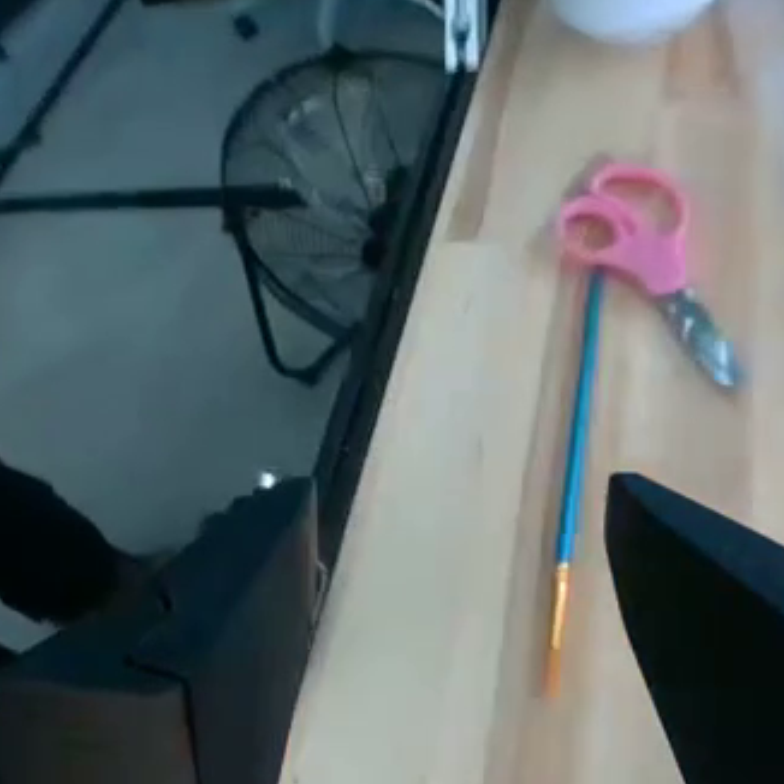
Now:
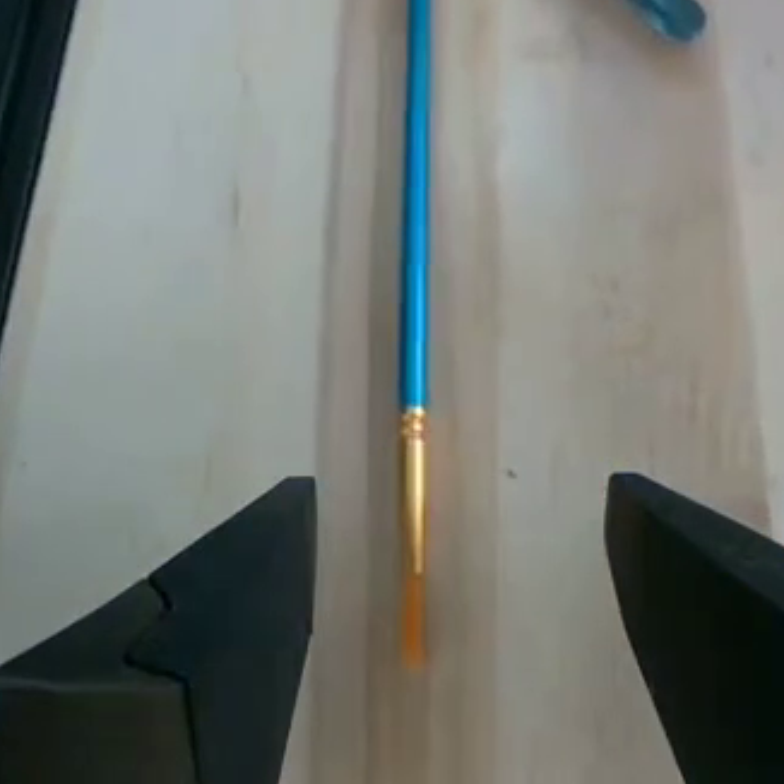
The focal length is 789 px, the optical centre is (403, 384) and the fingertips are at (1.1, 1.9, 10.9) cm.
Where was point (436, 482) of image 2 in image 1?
[571, 605]
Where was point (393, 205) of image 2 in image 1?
[563, 454]
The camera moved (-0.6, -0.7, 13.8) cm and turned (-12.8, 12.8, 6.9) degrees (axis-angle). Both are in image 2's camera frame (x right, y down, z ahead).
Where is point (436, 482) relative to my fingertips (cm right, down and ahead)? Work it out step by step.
Match in image 1: (571, 605)
Lens distortion: small
Corrected for the turn = (571, 605) rotated by (12.8, -12.8, -6.9) degrees = (403, 410)
Shift in y = 410 - 482 = -72 px
Pixels from centre = 410 - 384 = 26 px
Depth = (focal length * move down - pixels from centre * move ahead) / shift = (789 * (-0.7) - 26 * 13.8) / (-72) = (-552.3 - 358.8) / (-72) = -911.1 / (-72) = 12.7 cm
Right of the camera = (x - centre x) * depth / focal length = (436 - 403) * 12.7 / 789 = 0.5 cm
Down from the camera = (y - centre y) * depth / focal length = (482 - 384) * 12.7 / 789 = 1.6 cm
Offset = (right, down, depth) - fingertips = (0.5, 1.6, 12.7) - (1.1, 1.9, 10.9) = (-0.6, -0.3, 1.8) cm
Between the fingers? no
